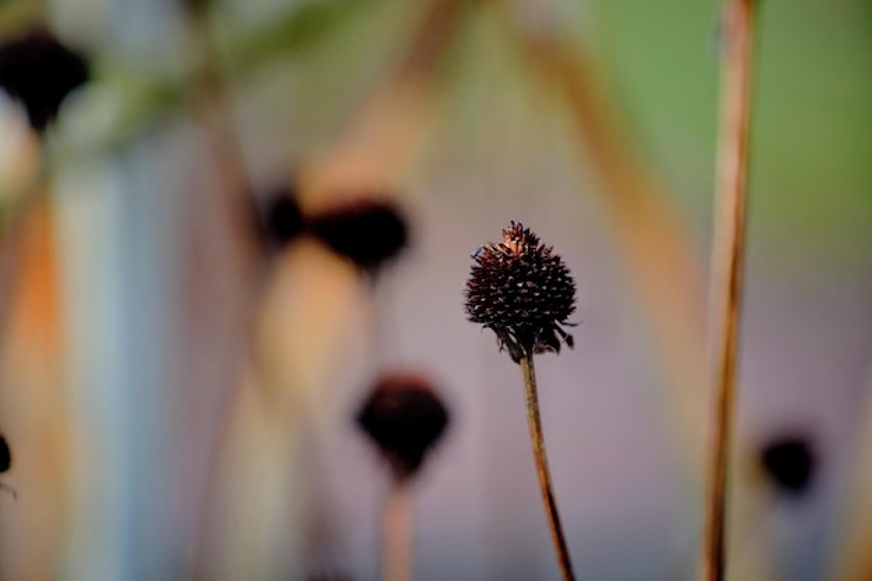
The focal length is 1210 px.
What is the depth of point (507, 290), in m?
0.170
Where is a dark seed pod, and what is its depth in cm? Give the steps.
Location: (521, 293)
Endpoints: (503, 230), (542, 351)
Size in pixels = √((542 - 503)² + (351 - 230)²) = 127 px
Real size ≈ 1.8 cm
Distance from the camera = focal length · real size / size in pixels = 1210 · 1.8 / 127 = 17.1 cm
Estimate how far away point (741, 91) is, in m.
0.181
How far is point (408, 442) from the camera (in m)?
0.226
